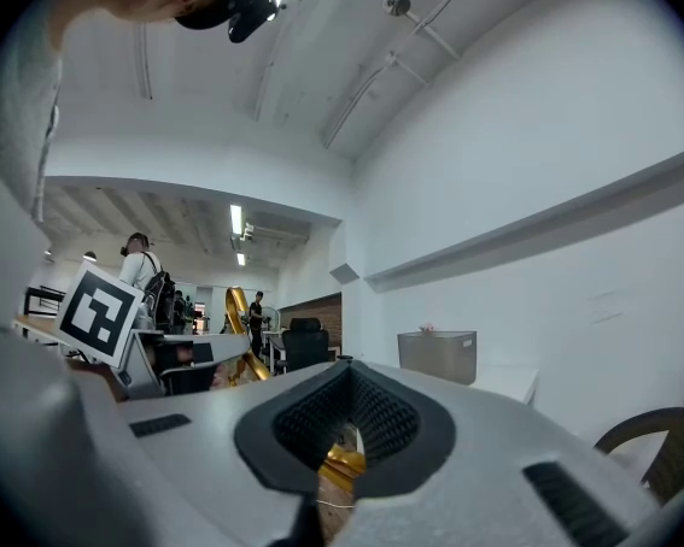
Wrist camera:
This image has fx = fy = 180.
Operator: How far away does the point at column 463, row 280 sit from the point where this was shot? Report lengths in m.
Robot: 1.020 m
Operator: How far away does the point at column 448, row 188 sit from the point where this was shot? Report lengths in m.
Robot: 1.003 m
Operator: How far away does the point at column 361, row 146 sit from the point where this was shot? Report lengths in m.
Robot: 2.037 m
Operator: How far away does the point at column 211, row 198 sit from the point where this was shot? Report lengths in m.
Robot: 1.520 m
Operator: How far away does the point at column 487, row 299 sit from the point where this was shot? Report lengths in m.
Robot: 0.863 m
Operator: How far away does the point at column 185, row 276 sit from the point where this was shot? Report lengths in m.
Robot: 5.458 m
